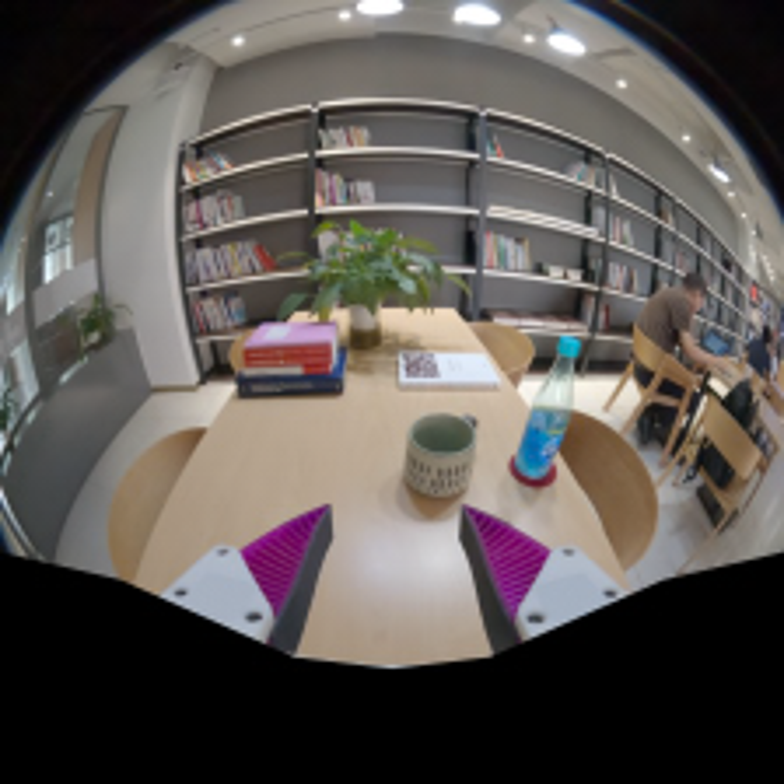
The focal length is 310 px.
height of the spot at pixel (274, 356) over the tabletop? about 9.3 centimeters
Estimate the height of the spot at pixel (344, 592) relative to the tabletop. about 0.0 centimeters
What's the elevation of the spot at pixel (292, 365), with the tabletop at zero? about 7.0 centimeters
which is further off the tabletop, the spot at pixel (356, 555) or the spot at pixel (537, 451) the spot at pixel (537, 451)
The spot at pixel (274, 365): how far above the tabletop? about 7.2 centimeters
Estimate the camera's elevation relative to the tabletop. about 35.2 centimeters
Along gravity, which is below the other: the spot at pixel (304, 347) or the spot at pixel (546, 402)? the spot at pixel (304, 347)
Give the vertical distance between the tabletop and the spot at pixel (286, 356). about 9.1 centimeters
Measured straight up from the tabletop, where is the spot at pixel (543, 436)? about 9.0 centimeters
